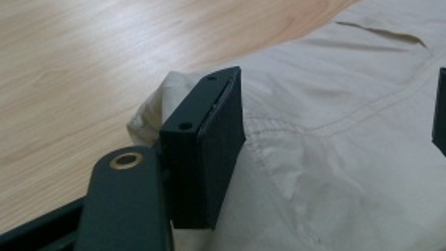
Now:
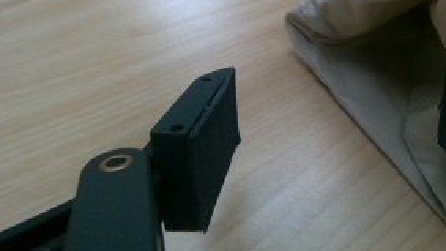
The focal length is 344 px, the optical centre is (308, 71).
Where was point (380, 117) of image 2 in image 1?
hidden
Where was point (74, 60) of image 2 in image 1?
out of view
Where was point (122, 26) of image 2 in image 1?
out of view
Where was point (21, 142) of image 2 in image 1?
out of view
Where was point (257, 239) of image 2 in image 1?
out of view
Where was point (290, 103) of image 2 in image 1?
hidden
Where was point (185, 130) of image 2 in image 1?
on the gripper
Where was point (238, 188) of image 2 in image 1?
out of view
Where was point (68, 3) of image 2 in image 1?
out of view
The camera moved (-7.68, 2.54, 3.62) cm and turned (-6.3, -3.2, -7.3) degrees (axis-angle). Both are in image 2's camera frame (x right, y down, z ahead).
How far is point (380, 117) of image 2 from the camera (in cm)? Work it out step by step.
Same point in image 1: hidden, so can't triangulate
Estimated depth: about 12.9 cm
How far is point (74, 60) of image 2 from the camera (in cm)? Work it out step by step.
Same point in image 1: out of view, so can't triangulate
Estimated depth: about 14.9 cm
